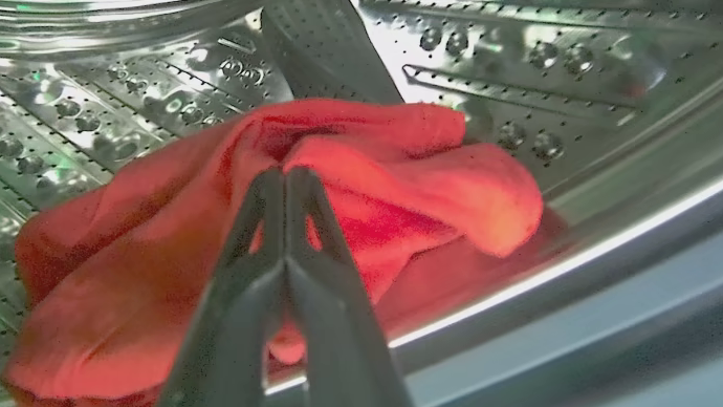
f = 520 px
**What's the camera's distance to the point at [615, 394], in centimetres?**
Looks like 14.9 cm.

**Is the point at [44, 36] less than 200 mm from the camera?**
no

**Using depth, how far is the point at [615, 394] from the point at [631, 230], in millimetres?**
I'd say 44 mm.

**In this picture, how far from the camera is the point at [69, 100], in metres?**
It's roughly 0.294 m from the lens.

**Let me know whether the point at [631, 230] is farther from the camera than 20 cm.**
no

